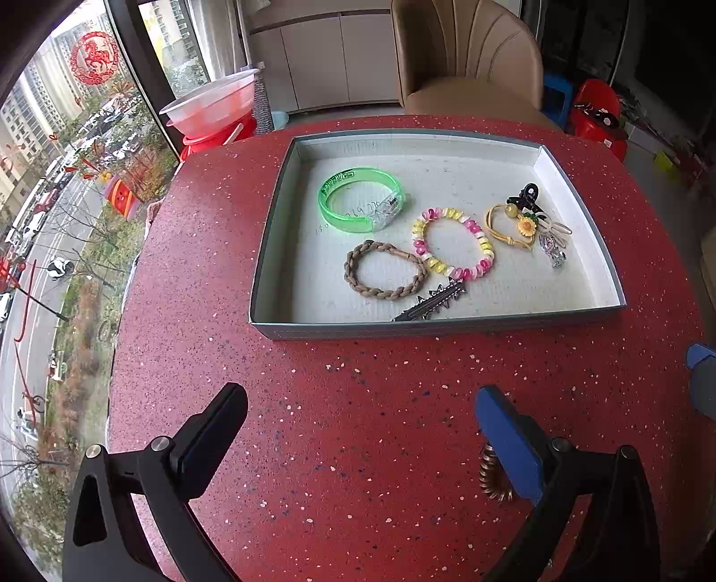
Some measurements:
the spot at pixel x=233, y=494 range from camera - 14.8 centimetres
3D distance between the spot at pixel x=433, y=423 and the spot at pixel x=333, y=363 - 7.9 centimetres
the spot at pixel x=198, y=507 range from camera - 14.1 centimetres
distance from the spot at pixel x=573, y=159 to the spot at pixel x=233, y=494 - 56.2 centimetres
depth reading for the spot at pixel x=333, y=363 - 18.7 centimetres
point-to-point distance the spot at pixel x=198, y=507–the spot at pixel x=516, y=306 - 29.5 centimetres
which nearer the spot at pixel x=516, y=306 or the spot at pixel x=496, y=457 - the spot at pixel x=496, y=457
the spot at pixel x=433, y=423 z distance from camera - 16.5 centimetres
